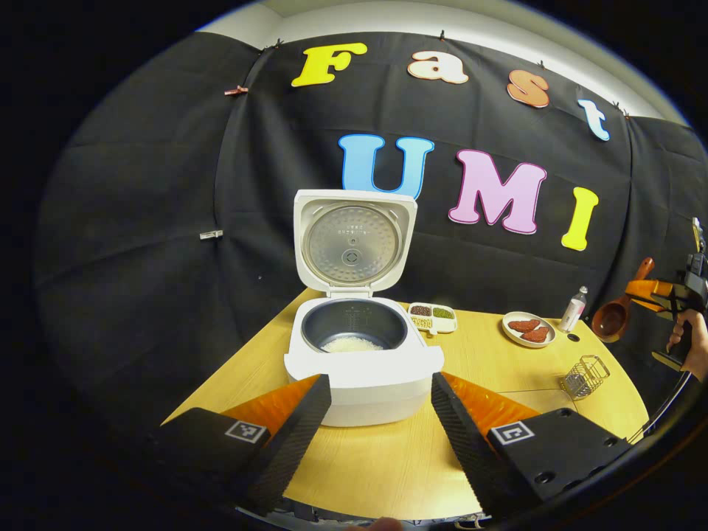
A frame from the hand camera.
Q: Checking: how far is the rice cooker at (363, 369) from my camera right now?
A) 0.129 meters
B) 0.277 meters
C) 1.285 meters
D) 0.597 meters
A: B
Q: Which object lies further away from the lens, the divided dish at (431, 316) or point (327, 432)?
A) point (327, 432)
B) the divided dish at (431, 316)
A: B
Q: Distance of the raised lid at (354, 248) from camera < 0.2 meters?
A) Yes
B) No
A: B
Q: How far away does point (373, 415) sit from the point where this was shot?
A) 0.131 meters
B) 0.288 meters
C) 0.633 meters
D) 1.390 meters
A: B
Q: Compute the depth of point (448, 282) in camera coordinates.
A) 0.812 meters
B) 0.512 meters
A: A
Q: Camera-to-point (245, 214) range?
A) 0.856 meters
B) 1.874 meters
A: A
Q: Which is farther out, point (289, 150) or point (523, 395)?
A) point (289, 150)
B) point (523, 395)
A: A
